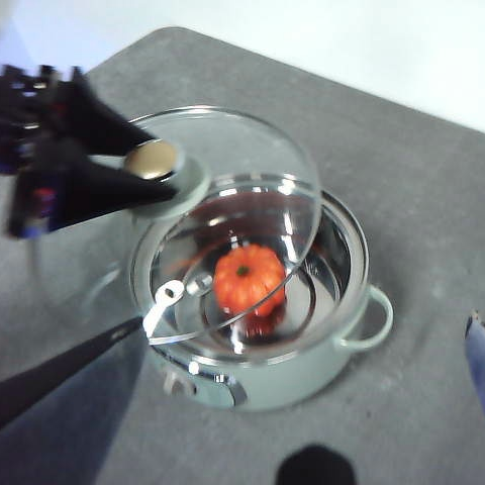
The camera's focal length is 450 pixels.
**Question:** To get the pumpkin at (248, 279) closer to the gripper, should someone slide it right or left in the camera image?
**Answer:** right

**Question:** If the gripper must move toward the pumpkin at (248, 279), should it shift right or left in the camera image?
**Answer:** left

